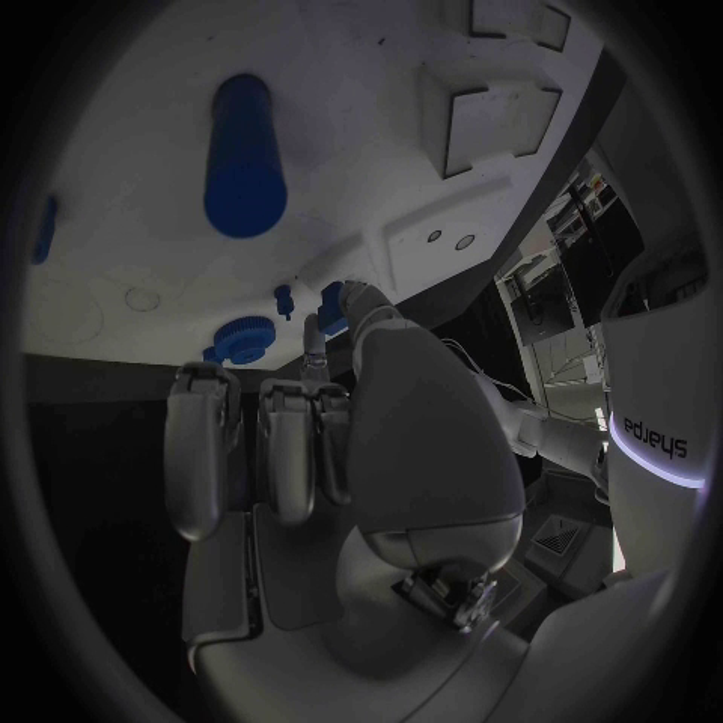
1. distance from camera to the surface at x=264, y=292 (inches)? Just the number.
5.7
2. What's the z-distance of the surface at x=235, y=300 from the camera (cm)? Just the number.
13.5
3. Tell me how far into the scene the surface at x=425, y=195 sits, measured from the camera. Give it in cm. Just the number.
11.5
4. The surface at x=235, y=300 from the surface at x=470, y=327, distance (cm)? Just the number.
155.3
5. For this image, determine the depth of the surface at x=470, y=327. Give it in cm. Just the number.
135.9
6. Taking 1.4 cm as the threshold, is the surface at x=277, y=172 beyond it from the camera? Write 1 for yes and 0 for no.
1
